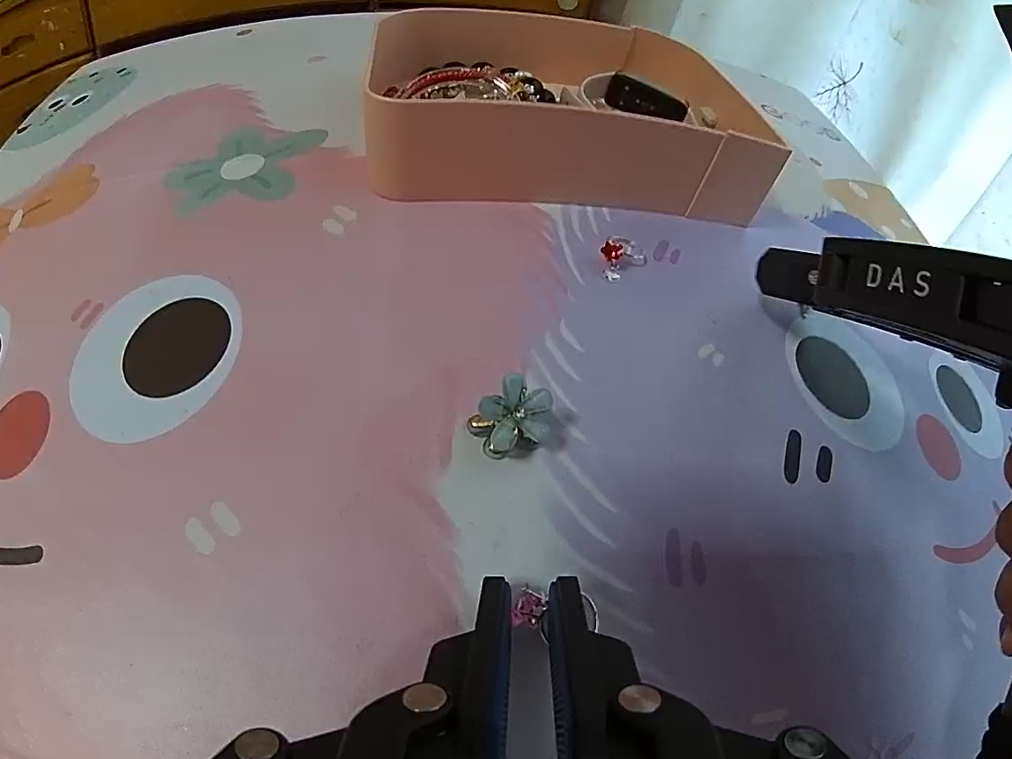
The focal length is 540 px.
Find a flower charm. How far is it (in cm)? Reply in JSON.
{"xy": [514, 420], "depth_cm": 15.4}
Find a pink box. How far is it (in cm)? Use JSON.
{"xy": [446, 147], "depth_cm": 17.4}
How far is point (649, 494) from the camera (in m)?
0.154
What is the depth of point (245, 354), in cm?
15.2
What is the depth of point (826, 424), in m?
0.180
